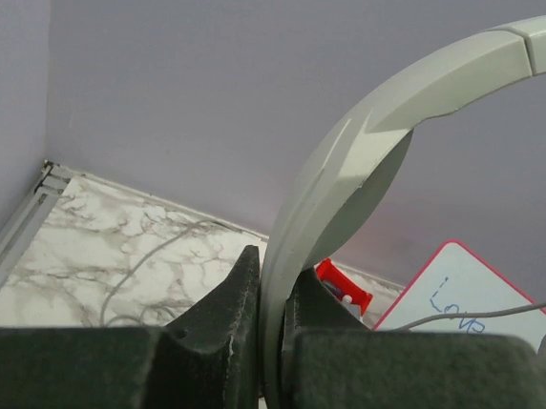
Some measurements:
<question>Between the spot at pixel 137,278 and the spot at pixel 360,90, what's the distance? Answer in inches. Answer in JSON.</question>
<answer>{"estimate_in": 19.6}</answer>
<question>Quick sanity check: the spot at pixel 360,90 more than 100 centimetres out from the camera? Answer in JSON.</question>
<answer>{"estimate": false}</answer>
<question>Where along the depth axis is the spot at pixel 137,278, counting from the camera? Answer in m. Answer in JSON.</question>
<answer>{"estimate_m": 0.739}</answer>
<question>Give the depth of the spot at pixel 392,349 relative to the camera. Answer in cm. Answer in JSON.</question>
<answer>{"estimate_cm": 3.2}</answer>
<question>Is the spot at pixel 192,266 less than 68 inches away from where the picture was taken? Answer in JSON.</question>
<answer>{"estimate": true}</answer>
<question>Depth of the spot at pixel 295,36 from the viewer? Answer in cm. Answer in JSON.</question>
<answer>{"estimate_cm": 60.3}</answer>
